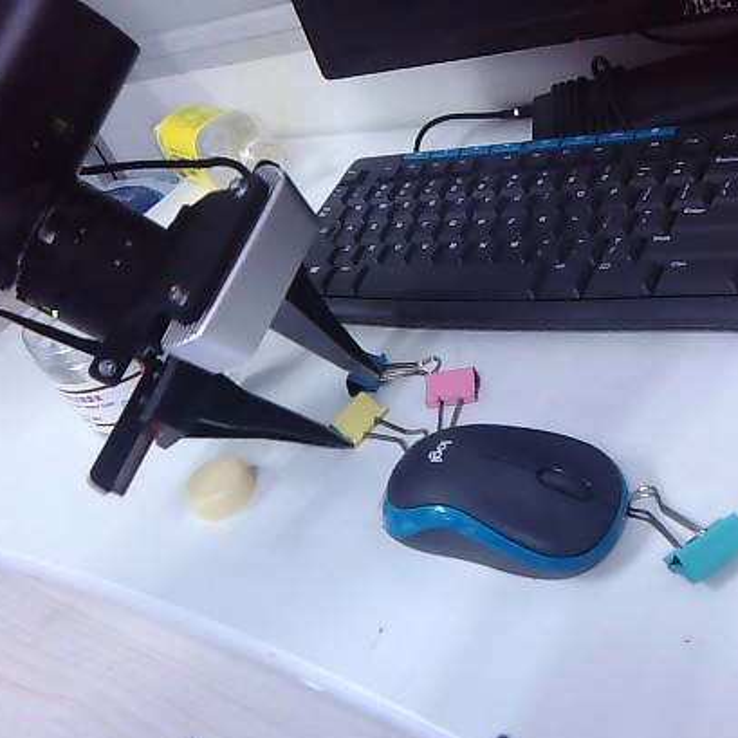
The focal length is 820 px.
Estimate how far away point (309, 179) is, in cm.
66.8
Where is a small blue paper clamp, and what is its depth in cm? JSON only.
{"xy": [715, 542], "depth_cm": 27.5}
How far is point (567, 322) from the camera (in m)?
0.40
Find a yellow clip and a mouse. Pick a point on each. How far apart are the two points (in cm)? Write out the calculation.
Yellow clip: pixel (361, 414), depth ≈ 41.1 cm
Mouse: pixel (522, 500), depth ≈ 29.7 cm
Difference across the image ≈ 7.6 cm
Depth difference = 41.1 - 29.7 = 11.4 cm
Total distance = sqrt(difference across the image^2 + depth difference^2) = sqrt(7.6^2 + 11.4^2) = 13.7 cm
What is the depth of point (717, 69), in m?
0.49
